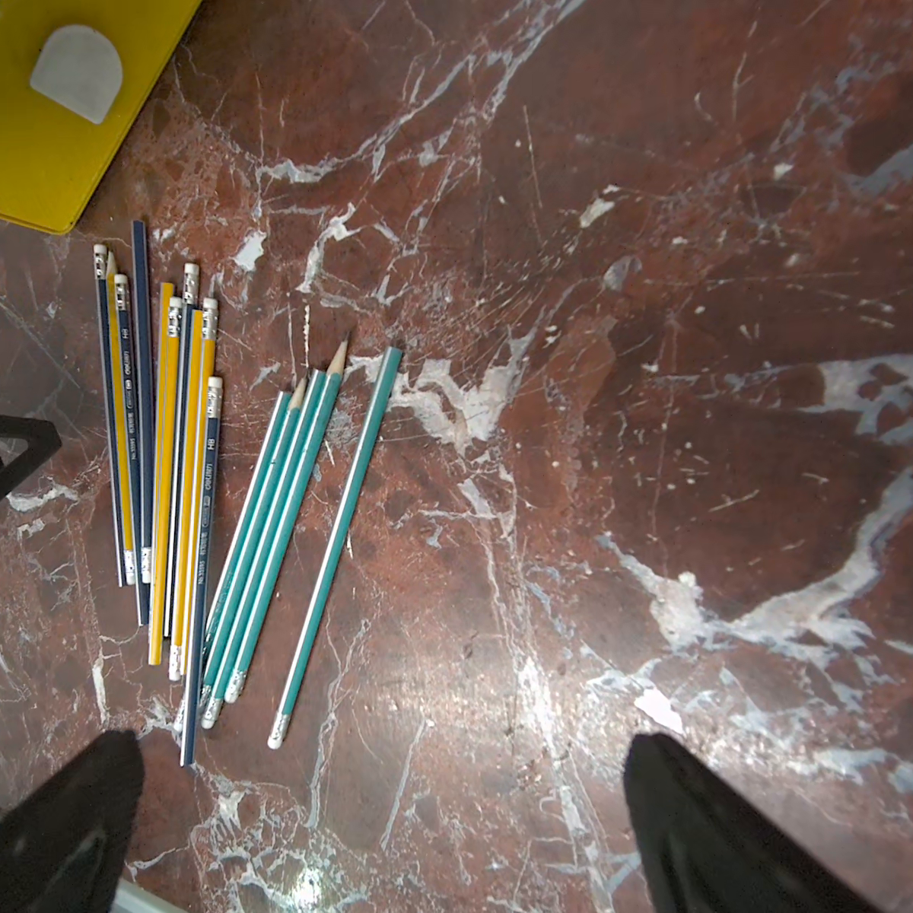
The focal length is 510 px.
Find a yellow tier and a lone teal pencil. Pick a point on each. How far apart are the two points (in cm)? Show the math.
Yellow tier: pixel (40, 119), depth: about 25.6 cm
Lone teal pencil: pixel (340, 536), depth: about 22.8 cm
Gap in the image plane: about 24.3 cm
Depth gap = 25.6 - 22.8 = 2.8 cm
Total distance = sqrt(gap in the image plane^2 + depth gap^2) = sqrt(24.3^2 + 2.8^2) = 24.5 cm
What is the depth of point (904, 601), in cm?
14.4
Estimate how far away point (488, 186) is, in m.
0.195
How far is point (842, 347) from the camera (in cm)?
14.7
